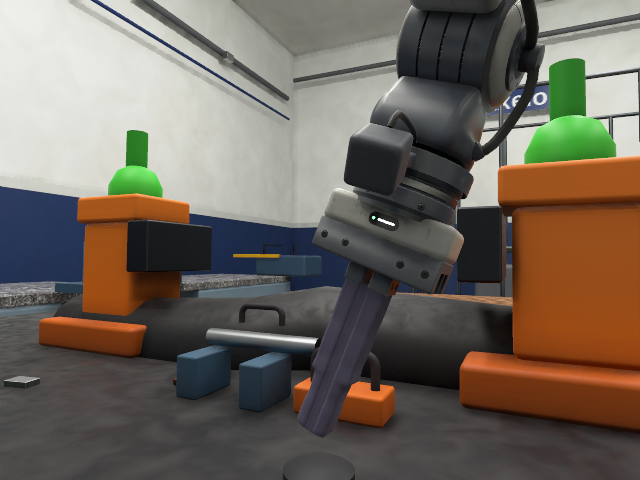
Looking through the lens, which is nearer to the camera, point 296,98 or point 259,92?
point 259,92

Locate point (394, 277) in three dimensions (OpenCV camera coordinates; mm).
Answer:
(43, 22, 246)

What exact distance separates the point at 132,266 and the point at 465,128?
64.8cm

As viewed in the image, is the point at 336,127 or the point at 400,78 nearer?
the point at 400,78

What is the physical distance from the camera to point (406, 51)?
0.251 m

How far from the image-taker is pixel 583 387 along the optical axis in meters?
0.430

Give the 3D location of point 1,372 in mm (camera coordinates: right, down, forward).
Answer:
(-455, 189, 612)

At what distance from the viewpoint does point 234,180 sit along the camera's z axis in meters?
4.986

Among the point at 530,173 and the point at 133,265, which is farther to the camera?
the point at 133,265

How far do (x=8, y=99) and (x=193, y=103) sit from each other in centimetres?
181.3

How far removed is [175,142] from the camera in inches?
162.70

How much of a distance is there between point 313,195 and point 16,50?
3.843 m

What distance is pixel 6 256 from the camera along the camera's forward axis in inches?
107.02

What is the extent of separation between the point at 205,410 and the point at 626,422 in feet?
1.392

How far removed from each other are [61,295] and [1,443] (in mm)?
1750

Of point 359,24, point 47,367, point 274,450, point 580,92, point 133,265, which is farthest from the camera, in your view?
point 359,24

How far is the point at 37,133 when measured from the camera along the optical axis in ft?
9.664

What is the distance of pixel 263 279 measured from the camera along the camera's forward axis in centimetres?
340.6

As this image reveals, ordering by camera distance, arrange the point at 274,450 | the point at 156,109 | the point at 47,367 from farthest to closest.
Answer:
1. the point at 156,109
2. the point at 47,367
3. the point at 274,450

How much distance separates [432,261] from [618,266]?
0.340 m

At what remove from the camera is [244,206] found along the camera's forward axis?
516.3 centimetres

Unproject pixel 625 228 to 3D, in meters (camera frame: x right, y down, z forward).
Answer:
(0.327, -0.012, 0.458)

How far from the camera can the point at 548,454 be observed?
0.369 m
